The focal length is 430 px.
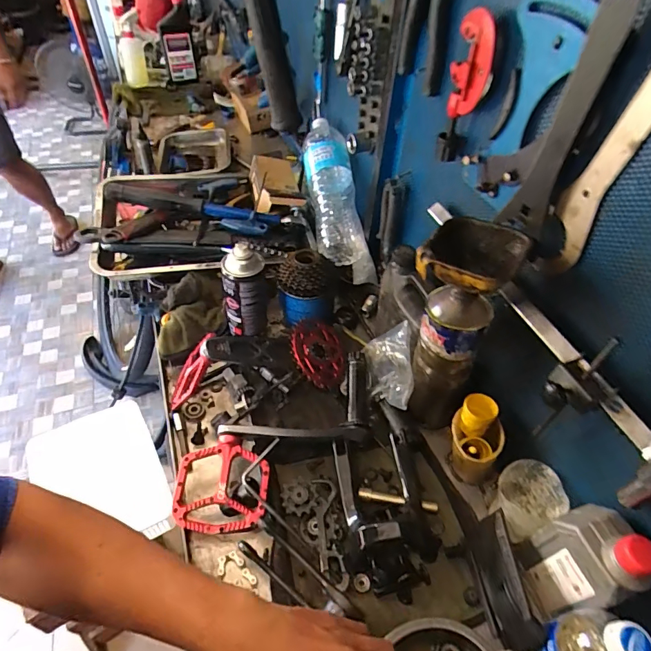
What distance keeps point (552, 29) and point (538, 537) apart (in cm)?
49.7

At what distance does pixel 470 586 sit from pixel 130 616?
37.3 centimetres

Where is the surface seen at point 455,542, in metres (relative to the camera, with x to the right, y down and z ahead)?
(0.159, 0.265, 0.528)

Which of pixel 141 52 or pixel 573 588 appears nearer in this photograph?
pixel 573 588

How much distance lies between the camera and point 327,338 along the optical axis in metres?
0.742

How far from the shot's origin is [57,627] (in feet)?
3.014

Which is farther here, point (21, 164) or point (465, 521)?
point (21, 164)

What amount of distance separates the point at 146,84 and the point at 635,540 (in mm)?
1897

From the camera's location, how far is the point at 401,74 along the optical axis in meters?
0.628

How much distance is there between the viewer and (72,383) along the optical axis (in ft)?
5.568

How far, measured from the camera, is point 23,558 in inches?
12.94

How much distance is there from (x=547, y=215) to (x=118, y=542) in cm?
48.9

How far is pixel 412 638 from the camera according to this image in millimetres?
466

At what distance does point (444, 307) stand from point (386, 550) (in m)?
0.296

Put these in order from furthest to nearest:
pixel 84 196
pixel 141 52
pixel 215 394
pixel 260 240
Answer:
pixel 84 196, pixel 141 52, pixel 260 240, pixel 215 394

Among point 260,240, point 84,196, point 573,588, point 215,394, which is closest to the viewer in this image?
point 573,588

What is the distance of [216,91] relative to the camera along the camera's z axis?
1433 millimetres

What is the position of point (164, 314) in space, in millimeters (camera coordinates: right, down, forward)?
(-269, -18, 727)

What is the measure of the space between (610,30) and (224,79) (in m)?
1.315

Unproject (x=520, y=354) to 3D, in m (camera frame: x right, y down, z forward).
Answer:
(0.255, 0.037, 0.566)

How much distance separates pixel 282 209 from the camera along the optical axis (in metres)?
0.843

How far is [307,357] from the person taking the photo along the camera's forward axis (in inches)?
26.76

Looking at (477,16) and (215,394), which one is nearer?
(477,16)
